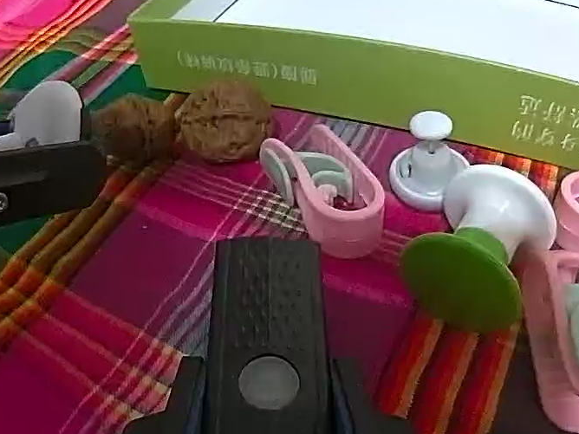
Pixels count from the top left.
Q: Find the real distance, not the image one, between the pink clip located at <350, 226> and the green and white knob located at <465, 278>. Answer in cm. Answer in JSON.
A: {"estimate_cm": 3.6}
